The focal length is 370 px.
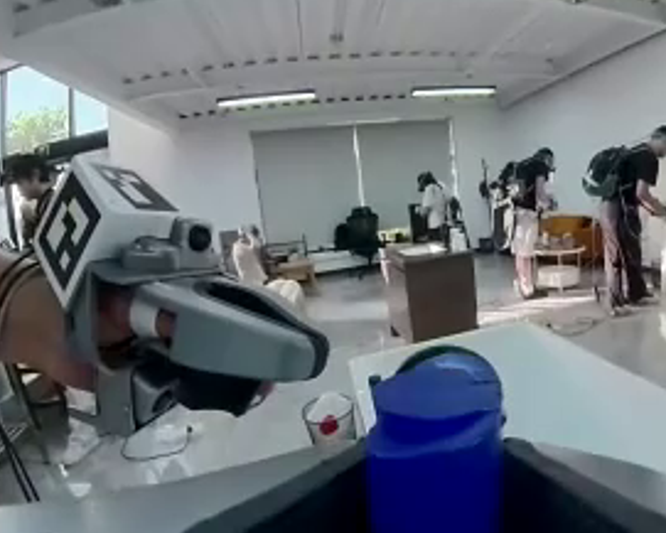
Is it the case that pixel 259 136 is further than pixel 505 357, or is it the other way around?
pixel 259 136

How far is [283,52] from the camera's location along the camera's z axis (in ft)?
13.053

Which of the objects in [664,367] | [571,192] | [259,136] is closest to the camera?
[664,367]

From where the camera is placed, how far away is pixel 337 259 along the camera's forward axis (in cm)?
593.4

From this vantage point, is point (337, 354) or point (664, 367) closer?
point (664, 367)

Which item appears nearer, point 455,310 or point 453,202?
point 455,310

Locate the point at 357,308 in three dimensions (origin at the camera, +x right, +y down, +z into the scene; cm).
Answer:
(26.5, 47.0, 418.3)

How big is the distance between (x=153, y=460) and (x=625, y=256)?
12.166 feet

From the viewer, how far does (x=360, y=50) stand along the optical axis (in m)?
4.005

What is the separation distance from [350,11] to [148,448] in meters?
3.694

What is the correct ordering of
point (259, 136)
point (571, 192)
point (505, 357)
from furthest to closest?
point (259, 136) → point (571, 192) → point (505, 357)

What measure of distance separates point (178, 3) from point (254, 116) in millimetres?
2539

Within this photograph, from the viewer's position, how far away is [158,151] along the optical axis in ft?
18.419

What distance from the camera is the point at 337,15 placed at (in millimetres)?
3178

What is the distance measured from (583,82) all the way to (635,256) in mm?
2718

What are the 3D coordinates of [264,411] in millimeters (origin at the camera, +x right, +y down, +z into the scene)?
(-443, 876, 2260)

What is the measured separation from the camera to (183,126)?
18.093 ft

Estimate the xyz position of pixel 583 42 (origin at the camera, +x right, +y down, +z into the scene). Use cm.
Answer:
(286.5, -278.7, 338.3)

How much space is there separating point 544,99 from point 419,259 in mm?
4120

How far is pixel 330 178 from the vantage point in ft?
17.690

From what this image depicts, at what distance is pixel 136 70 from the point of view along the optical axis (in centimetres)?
387.3

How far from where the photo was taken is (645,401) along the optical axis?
728mm

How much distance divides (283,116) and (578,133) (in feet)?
13.461
